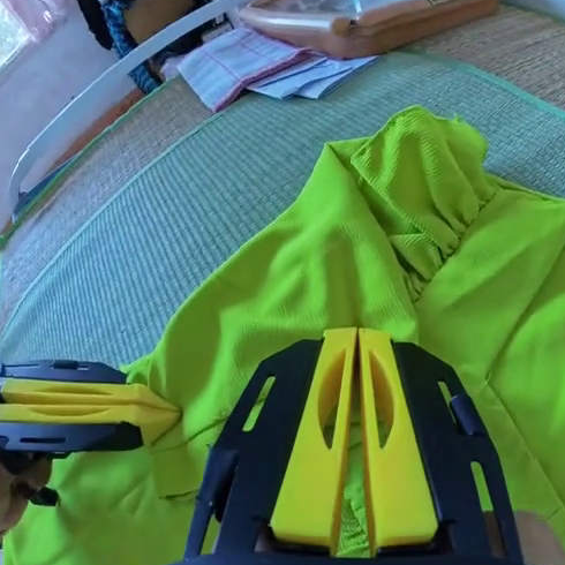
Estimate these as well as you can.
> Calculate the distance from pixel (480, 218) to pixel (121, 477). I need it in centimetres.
About 45.1 cm.
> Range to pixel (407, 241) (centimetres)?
Around 25.0 cm.
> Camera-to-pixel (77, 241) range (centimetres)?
Its depth is about 60.8 cm.
